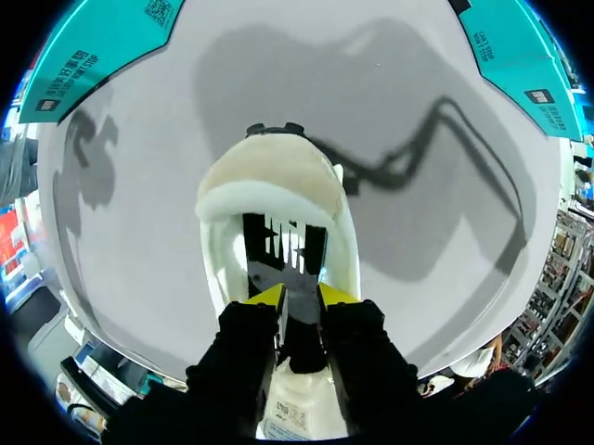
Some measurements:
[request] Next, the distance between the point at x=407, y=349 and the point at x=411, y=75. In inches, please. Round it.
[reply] 15 inches
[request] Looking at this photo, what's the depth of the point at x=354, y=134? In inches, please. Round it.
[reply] 6 inches
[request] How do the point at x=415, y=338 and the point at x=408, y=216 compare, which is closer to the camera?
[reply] The point at x=408, y=216
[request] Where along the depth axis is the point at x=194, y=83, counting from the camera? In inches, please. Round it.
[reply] 5 inches
